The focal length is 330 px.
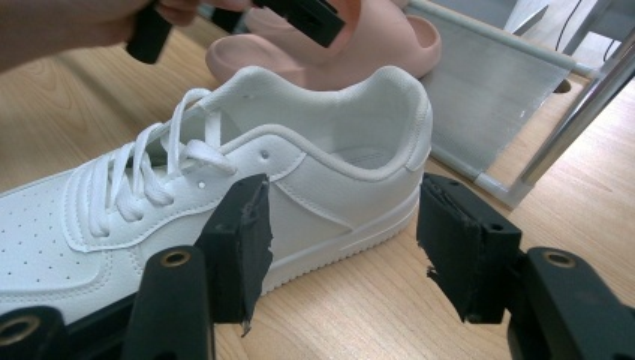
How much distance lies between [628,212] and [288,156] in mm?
283

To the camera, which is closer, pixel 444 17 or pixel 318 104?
pixel 318 104

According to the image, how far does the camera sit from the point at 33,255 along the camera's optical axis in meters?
0.147

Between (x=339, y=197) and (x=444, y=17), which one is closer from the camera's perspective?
(x=339, y=197)

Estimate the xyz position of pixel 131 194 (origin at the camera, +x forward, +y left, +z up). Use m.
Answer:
(0.150, 0.086, -0.006)

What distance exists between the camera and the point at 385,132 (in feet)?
0.688

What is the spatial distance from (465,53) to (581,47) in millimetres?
1675

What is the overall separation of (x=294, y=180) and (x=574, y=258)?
0.106m

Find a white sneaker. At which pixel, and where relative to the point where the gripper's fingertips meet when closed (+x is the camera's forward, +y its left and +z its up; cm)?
(178, 207), offset (3.4, 7.1, -0.4)

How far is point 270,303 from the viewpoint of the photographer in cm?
19.6

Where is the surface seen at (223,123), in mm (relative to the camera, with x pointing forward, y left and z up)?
(177, 50, 31)

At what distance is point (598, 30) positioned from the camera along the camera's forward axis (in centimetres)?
134.5

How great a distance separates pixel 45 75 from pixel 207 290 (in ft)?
1.283

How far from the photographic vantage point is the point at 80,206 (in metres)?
0.154

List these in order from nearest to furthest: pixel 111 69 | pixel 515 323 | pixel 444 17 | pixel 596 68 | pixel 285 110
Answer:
pixel 515 323 < pixel 285 110 < pixel 111 69 < pixel 596 68 < pixel 444 17

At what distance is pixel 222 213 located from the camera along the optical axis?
0.264ft

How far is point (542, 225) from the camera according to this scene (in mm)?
242

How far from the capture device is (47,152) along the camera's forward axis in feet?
0.868
